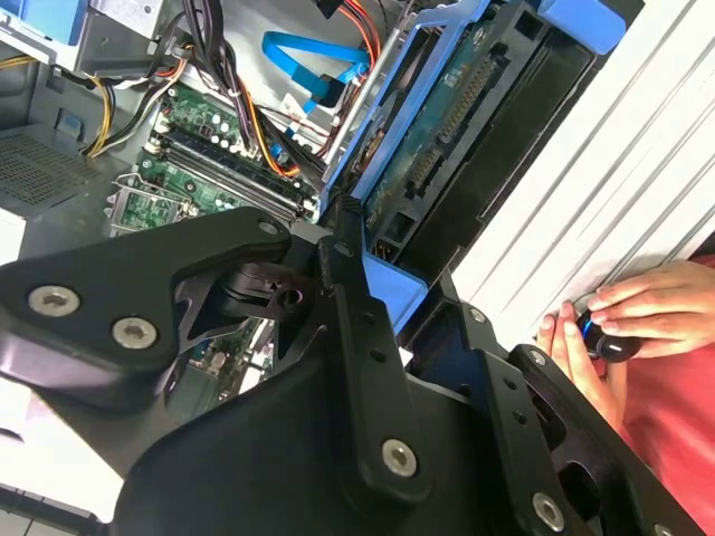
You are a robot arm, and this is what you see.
Input: The surface at x=253, y=496 and the surface at x=150, y=238: distance?
[A] 9 centimeters [B] 5 centimeters
Output: [B]
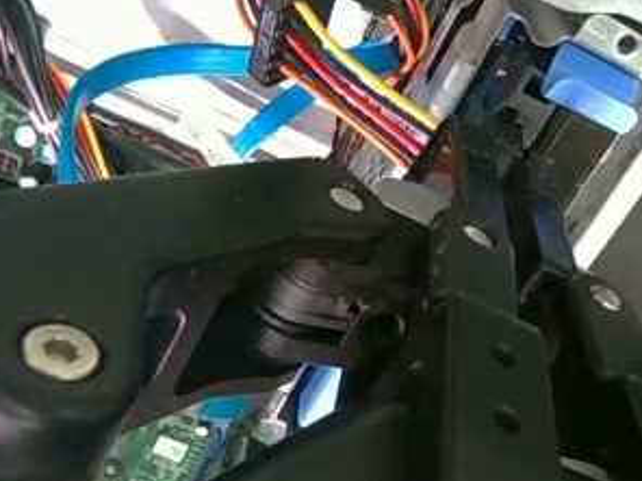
Input: The surface at x=523, y=347 and the surface at x=402, y=469: distance? Answer in cm. Roughly is fine.
Output: 2 centimeters
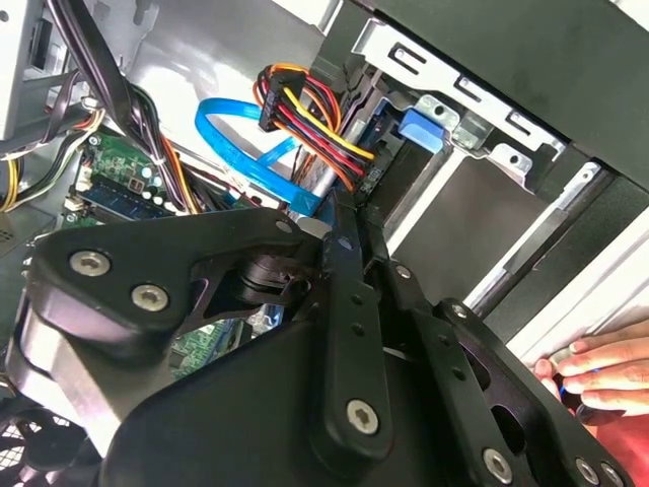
Input: The surface at x=143, y=338 and the surface at x=466, y=446: distance?
[A] 3 centimeters [B] 1 centimeter [C] 6 centimeters [D] 2 centimeters
Output: [C]
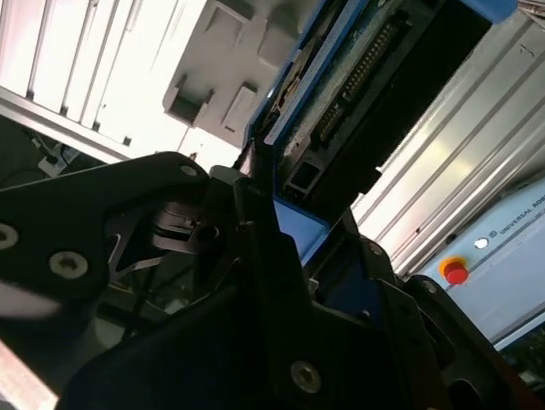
Input: The surface at x=288, y=375 and the surface at x=373, y=61: distance?
[A] 3 centimeters [B] 9 centimeters [C] 5 centimeters
Output: [B]
